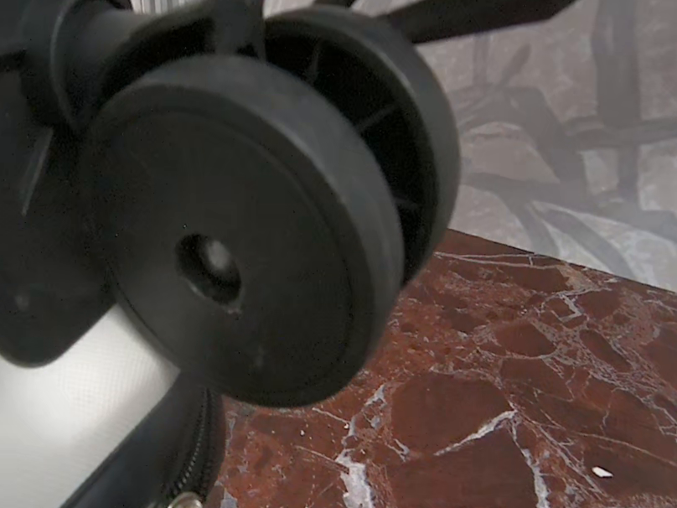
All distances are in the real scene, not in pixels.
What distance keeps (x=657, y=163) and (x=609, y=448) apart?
10.54 inches

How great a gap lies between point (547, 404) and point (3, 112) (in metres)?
0.31

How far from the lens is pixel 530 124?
1.776 ft

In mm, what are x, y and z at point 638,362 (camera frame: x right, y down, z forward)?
(166, 62, 374)

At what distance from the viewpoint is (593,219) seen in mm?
540

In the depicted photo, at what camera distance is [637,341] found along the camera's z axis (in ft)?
1.29

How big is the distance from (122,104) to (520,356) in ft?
1.06

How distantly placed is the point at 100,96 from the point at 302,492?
21.0 cm

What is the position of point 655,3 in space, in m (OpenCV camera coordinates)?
(0.207, -0.157, 0.480)

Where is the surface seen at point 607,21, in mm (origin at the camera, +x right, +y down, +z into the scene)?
(184, -153, 495)

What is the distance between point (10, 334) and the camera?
80 mm

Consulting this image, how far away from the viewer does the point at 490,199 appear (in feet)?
1.89

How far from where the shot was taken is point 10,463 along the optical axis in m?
0.08

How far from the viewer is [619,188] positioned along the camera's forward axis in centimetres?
52.4

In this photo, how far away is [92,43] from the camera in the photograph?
3.55 inches

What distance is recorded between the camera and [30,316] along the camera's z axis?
84 millimetres

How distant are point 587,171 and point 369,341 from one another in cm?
48.3

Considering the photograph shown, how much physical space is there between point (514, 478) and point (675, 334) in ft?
0.58
